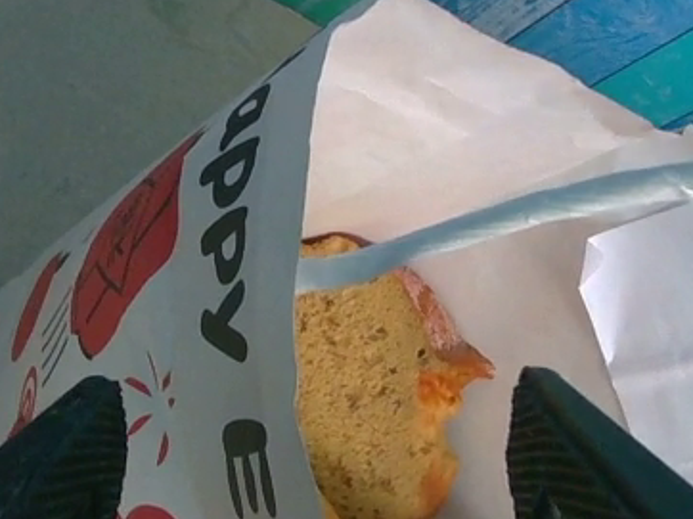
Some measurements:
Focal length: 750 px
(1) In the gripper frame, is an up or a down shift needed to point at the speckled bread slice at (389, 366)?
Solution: down
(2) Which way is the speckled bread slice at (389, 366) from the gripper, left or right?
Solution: right
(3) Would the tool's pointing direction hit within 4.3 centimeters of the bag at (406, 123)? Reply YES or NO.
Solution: YES
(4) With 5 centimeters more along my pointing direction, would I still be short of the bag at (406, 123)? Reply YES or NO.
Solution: YES
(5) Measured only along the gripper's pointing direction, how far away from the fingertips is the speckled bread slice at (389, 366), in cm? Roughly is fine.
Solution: approx. 12 centimeters
